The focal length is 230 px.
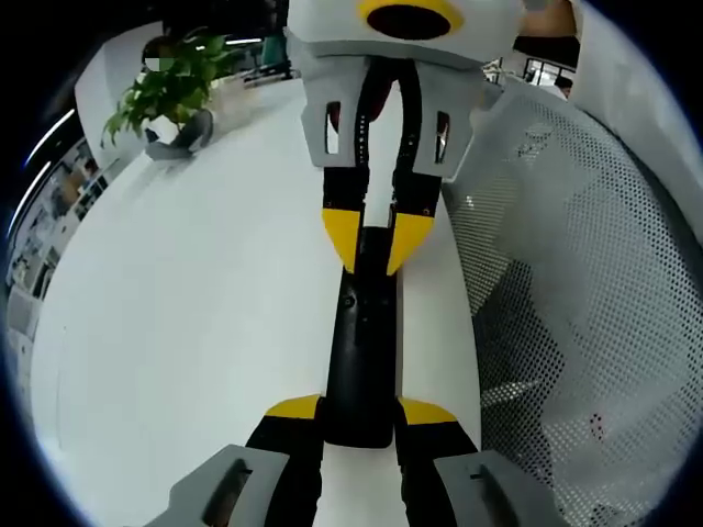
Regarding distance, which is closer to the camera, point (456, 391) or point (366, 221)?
point (456, 391)

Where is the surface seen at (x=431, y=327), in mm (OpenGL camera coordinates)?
(45, -30, -150)

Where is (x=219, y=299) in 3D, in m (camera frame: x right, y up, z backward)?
(-0.118, -0.014, -0.163)

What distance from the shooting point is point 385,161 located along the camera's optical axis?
0.263 metres

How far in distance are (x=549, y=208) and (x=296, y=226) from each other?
23.3cm

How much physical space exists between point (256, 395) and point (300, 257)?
11.1 centimetres

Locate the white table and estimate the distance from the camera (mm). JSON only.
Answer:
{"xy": [198, 329], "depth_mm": 148}

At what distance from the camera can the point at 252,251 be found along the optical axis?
0.617ft

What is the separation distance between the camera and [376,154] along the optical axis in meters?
0.274

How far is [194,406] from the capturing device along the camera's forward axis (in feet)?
0.381

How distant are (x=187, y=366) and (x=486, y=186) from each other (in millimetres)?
326

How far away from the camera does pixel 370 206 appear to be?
0.214 meters

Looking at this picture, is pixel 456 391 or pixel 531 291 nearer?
pixel 456 391

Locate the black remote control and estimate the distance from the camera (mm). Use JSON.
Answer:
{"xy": [363, 352], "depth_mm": 130}

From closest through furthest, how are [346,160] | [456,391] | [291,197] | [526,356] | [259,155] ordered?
[346,160] < [456,391] < [526,356] < [291,197] < [259,155]

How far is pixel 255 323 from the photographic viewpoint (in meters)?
0.153

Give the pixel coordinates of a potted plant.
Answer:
(176, 88)

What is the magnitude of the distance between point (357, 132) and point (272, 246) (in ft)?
0.422

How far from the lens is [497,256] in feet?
0.672

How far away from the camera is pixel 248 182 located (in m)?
0.250
